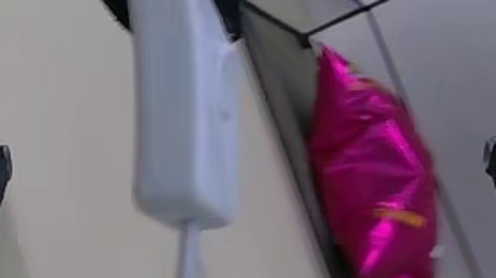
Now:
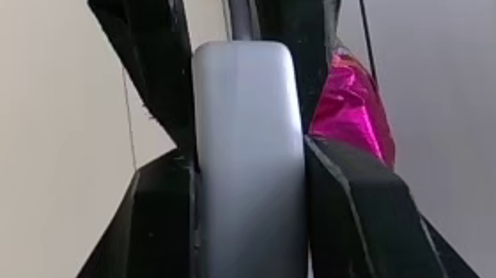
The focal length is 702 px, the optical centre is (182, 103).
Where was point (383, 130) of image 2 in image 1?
[415, 138]
